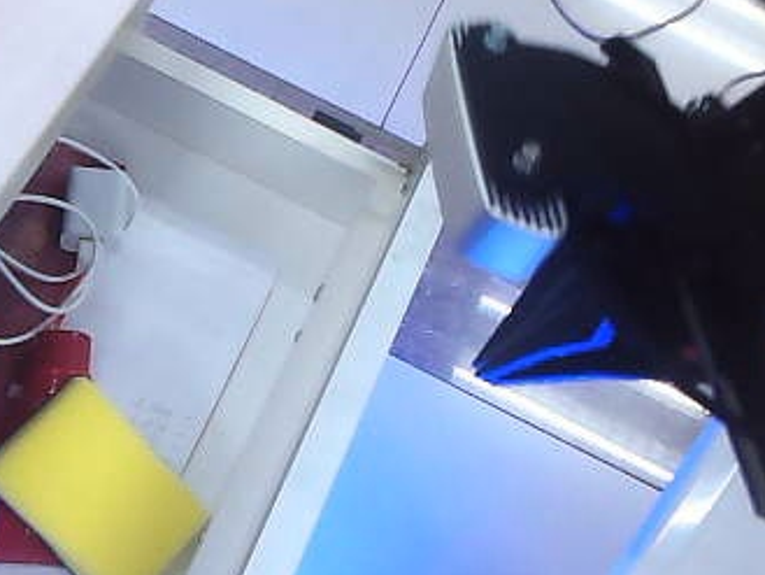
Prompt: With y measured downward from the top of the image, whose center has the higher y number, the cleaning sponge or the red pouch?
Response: the cleaning sponge

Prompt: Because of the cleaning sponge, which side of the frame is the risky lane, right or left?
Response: left

